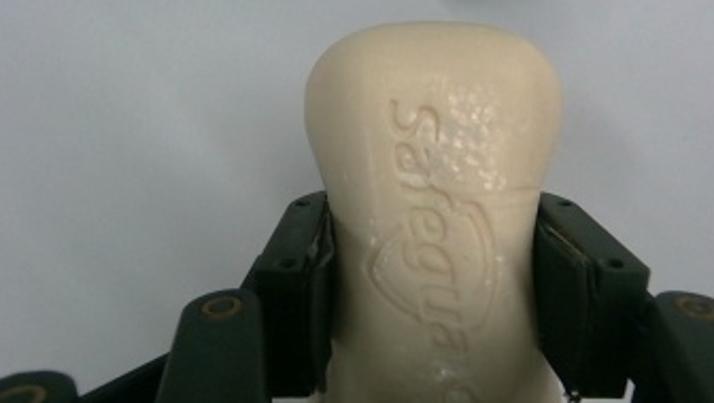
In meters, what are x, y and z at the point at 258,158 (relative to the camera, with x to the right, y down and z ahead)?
(-0.037, -0.017, 0.179)

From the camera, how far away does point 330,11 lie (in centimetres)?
18.3

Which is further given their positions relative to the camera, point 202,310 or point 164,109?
point 164,109

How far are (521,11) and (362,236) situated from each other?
147 mm

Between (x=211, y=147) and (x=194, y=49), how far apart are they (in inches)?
1.54

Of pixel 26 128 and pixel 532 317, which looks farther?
pixel 26 128

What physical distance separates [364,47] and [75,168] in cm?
14.3

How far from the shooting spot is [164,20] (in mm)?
184

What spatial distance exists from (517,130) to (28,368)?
0.187 metres

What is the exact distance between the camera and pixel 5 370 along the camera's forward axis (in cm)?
17.3

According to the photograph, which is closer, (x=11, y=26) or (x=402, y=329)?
(x=402, y=329)

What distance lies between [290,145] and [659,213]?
14.9 centimetres

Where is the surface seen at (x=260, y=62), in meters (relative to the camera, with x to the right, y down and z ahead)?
(-0.037, -0.054, 0.182)

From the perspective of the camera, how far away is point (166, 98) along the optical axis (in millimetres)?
181

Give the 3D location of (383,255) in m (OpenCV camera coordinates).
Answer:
(0.005, 0.009, 0.080)

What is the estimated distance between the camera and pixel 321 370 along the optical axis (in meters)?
0.079

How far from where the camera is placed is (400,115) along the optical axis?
0.262 feet

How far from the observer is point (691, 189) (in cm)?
17.6

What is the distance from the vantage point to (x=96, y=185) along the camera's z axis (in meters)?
0.178

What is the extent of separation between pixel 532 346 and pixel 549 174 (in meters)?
0.112

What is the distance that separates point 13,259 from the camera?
0.577 ft
